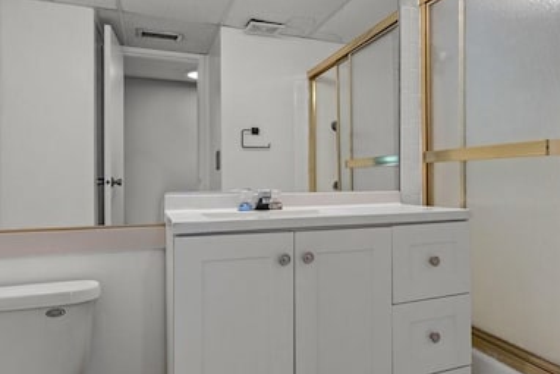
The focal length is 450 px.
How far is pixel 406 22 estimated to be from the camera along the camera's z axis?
6.15ft

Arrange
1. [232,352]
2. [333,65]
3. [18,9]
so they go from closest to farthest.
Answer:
[232,352], [18,9], [333,65]

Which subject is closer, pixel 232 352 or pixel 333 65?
pixel 232 352

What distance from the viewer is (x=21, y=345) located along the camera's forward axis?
1.28 metres

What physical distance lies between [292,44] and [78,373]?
1.26 metres

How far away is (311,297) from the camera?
121 cm

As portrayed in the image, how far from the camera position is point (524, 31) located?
140cm

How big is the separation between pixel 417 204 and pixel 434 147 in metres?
0.26

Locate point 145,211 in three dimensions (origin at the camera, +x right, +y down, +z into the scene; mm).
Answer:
(-426, 81, 1561)

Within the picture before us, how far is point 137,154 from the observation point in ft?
5.20

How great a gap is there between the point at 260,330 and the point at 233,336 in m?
0.07

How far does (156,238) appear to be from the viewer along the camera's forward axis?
1.54 m

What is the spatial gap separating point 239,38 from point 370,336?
1.11 m

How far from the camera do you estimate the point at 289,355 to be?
119cm

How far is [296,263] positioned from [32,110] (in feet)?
2.99

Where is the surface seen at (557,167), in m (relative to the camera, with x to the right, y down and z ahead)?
(0.87, -0.06, 1.28)

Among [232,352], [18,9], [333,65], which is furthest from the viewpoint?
[333,65]

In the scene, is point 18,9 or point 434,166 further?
point 434,166

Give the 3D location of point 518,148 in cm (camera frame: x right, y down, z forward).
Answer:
(80, -13, 140)

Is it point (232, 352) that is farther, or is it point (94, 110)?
point (94, 110)

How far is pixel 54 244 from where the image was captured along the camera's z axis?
146cm

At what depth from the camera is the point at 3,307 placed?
4.16 ft

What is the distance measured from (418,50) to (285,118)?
71cm
